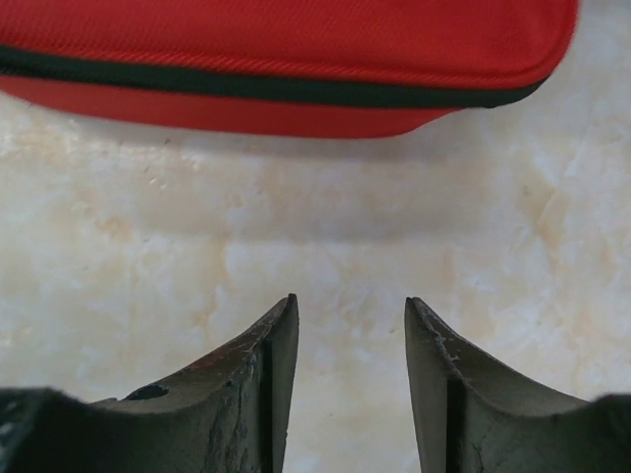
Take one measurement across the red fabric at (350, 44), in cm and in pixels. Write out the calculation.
Real size ~ 17.9 cm
Opposite edges: (5, 44), (568, 44)
Size in the image = 568 - 5 = 563 px
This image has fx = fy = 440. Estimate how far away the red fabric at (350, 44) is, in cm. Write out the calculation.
Distance from the camera = focal length * real size / size in the image = 440 * 17.9 / 563 = 14.0 cm
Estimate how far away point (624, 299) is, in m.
0.305
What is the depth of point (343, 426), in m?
0.259
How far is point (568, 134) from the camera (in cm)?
27.8
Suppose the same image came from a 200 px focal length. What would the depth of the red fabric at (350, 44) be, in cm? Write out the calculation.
Distance from the camera = focal length * real size / size in the image = 200 * 17.9 / 563 = 6.4 cm
